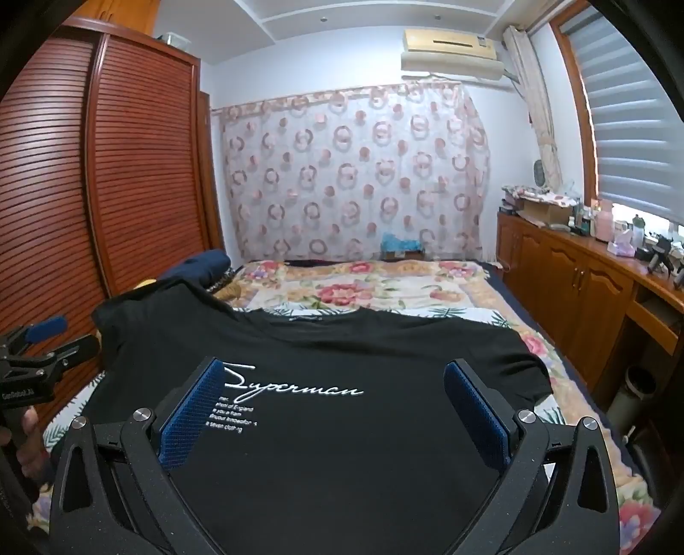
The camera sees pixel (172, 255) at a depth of 1.045 m.
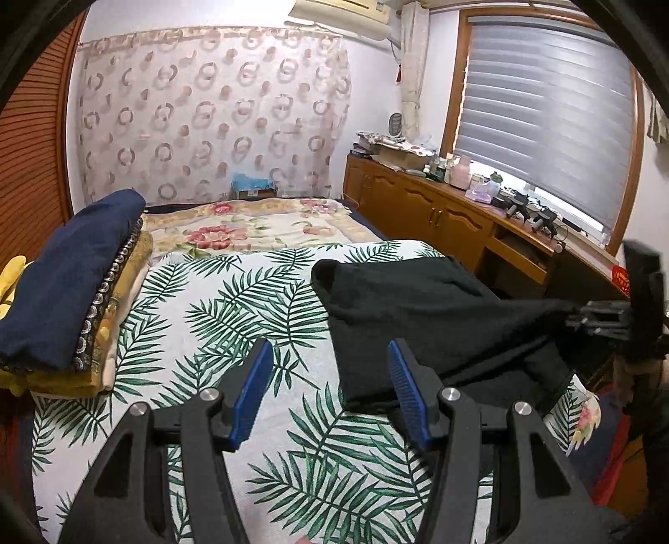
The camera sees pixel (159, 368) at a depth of 0.201 m.
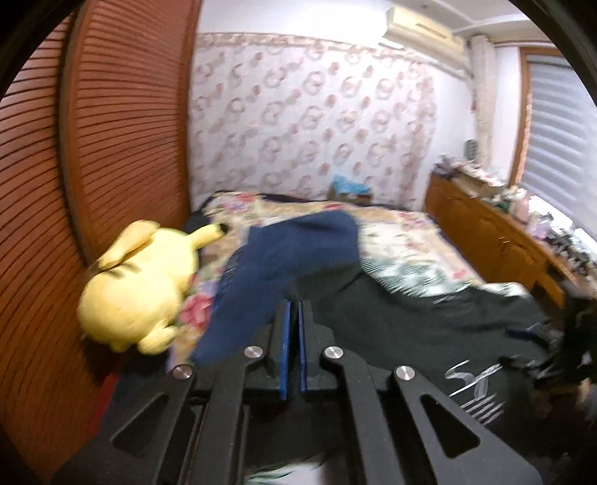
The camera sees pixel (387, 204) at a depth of 2.078 m.
